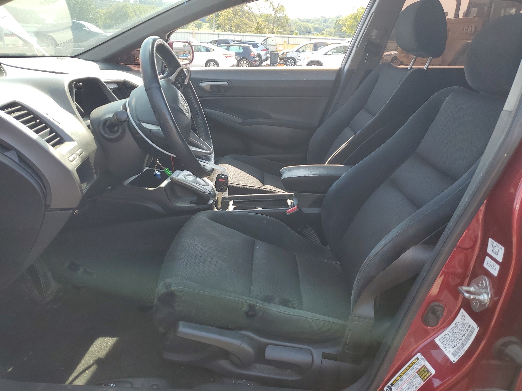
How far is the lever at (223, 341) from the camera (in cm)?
89.1
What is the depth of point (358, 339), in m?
0.87
